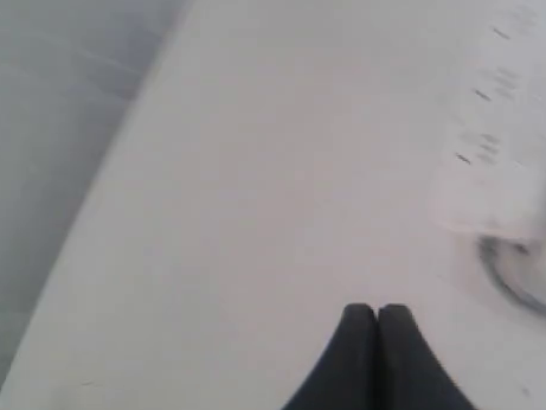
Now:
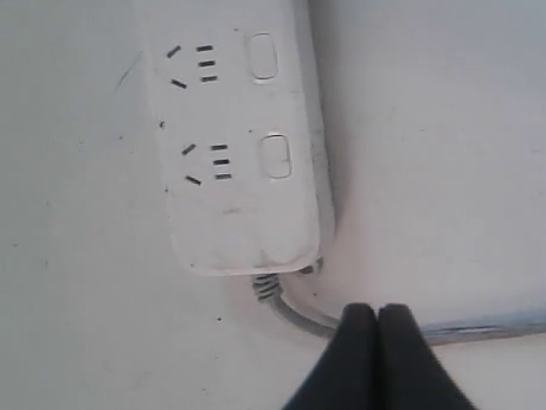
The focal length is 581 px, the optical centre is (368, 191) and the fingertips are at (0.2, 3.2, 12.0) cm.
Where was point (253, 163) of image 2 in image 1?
[509, 152]
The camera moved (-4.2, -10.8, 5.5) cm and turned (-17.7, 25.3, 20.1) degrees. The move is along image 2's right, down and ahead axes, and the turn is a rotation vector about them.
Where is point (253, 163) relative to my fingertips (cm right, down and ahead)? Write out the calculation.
In image 1: (509, 152)
Lens distortion: small
Without the rotation = (509, 152) rotated by (17.7, -25.3, -20.1) degrees = (194, -41)
Shift in y = -41 - 163 = -204 px
Pixels from centre = -41 - 191 = -232 px
Depth = (focal length * move down - pixels from centre * move ahead) / shift = (581 * (-10.8) - (-232) * 5.5) / (-204) = (-6274.8 - (-1276)) / (-204) = -4998.8 / (-204) = 24.5 cm
Right of the camera = (x - centre x) * depth / focal length = (253 - 368) * 24.5 / 581 = -4.8 cm
Down from the camera = (y - centre y) * depth / focal length = (163 - 191) * 24.5 / 581 = -1.2 cm
Offset = (right, down, depth) - fingertips = (-4.8, -1.2, 24.5) - (0.2, 3.2, 12.0) = (-5.0, -4.4, 12.5) cm
Would closing now pinch that exact spot? no
